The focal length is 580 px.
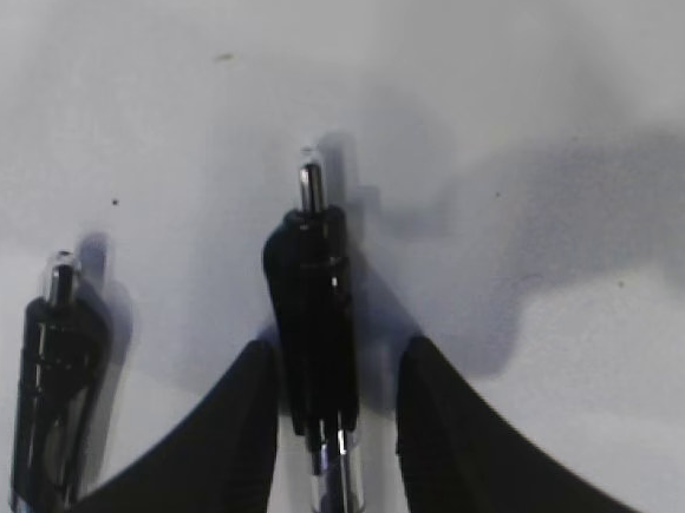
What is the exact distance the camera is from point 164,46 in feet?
0.325

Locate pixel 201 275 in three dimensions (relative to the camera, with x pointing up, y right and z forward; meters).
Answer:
(-0.004, -0.028, 0.115)

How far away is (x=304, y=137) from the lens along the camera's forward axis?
0.104m

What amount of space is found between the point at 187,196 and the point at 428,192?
0.045m

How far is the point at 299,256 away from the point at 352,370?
0.027m

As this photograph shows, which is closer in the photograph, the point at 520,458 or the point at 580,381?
the point at 520,458

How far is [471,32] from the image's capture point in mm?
96

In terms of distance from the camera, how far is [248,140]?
10.4 cm

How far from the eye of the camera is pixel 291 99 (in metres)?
0.101

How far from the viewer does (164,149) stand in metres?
0.106

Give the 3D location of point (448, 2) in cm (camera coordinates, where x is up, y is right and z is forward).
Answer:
(4.2, 1.7, 9.4)

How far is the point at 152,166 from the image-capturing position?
107 millimetres

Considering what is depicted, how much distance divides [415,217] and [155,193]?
0.049 m

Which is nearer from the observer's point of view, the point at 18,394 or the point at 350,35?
the point at 350,35

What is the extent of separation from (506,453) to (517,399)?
0.153 ft

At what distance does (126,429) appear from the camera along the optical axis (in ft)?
0.425

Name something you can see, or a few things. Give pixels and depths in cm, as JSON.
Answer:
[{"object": "black pen", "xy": [320, 364], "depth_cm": 11.0}]

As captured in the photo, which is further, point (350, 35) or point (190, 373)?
point (190, 373)
